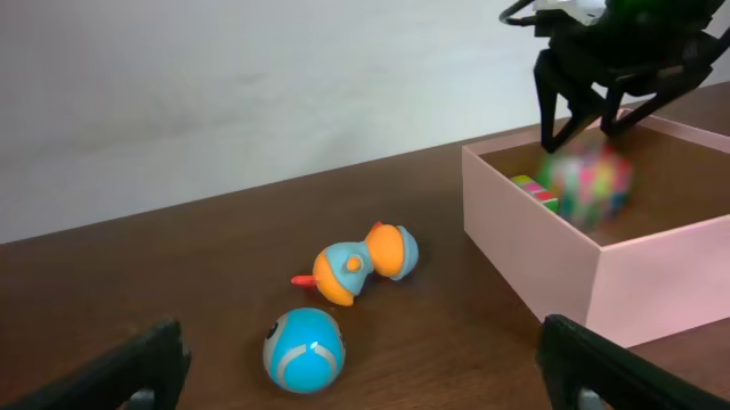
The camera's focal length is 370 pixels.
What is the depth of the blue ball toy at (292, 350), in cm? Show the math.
Actual span ≈ 5.7 cm
Edges: (264, 350), (345, 350)
Span in pixels = 345 - 264 = 81 px
Depth = focal length * actual span / span in pixels = 370 * 5.7 / 81 = 26.0 cm
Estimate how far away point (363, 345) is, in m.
0.306
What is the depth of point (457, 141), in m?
0.650
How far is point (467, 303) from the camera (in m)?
0.328
